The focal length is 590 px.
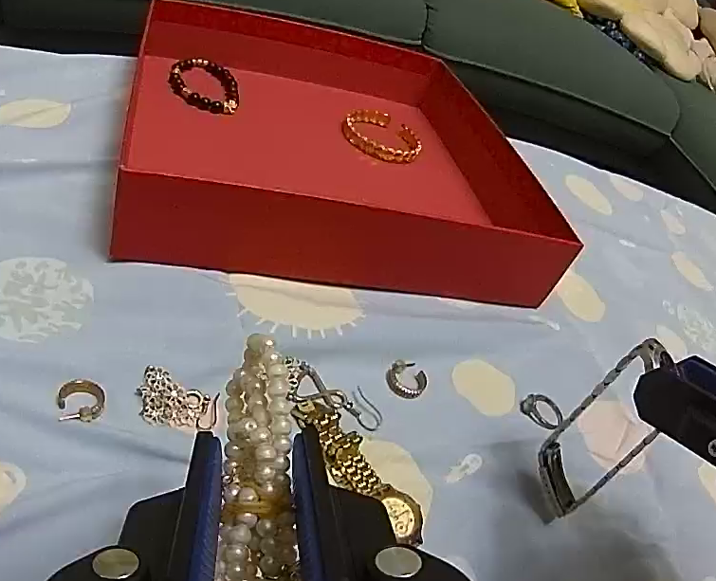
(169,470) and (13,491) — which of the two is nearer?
(13,491)

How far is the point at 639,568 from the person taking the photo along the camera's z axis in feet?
0.75

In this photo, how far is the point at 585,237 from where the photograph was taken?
0.43 meters

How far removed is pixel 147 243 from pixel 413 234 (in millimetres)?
120

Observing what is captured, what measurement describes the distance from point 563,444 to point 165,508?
22.6 centimetres

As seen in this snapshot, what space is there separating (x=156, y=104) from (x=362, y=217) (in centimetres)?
18.4

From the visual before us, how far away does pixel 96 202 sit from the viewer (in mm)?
270

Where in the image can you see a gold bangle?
(381,135)

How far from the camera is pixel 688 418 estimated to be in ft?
0.52

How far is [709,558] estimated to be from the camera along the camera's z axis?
24.5cm

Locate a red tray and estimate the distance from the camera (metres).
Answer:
(336,237), 0.263 metres

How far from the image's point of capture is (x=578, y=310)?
1.164 ft

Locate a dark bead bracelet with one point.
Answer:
(202,86)

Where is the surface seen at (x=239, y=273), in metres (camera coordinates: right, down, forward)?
(-0.054, -0.008, 0.267)

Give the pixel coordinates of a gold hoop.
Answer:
(82,399)

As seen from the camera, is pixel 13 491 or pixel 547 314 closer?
pixel 13 491

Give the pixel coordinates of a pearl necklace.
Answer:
(256, 427)

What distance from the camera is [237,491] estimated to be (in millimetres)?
111

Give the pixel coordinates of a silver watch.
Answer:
(590, 438)

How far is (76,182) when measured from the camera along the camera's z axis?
27.3 cm

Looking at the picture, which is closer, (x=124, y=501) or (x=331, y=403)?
(x=124, y=501)

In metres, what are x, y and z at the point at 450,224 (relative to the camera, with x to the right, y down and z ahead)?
(0.044, -0.031, 0.271)

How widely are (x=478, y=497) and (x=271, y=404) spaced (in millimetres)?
136
